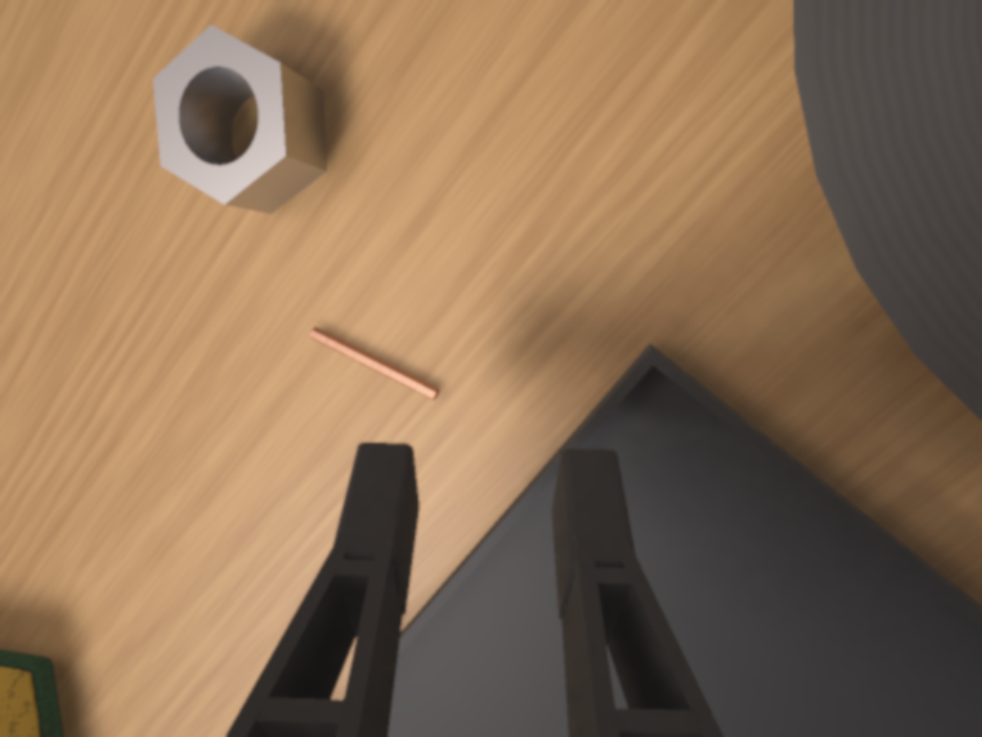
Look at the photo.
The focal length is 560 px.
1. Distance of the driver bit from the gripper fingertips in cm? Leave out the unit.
5.0
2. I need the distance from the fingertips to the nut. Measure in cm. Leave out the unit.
10.8
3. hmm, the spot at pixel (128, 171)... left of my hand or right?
left
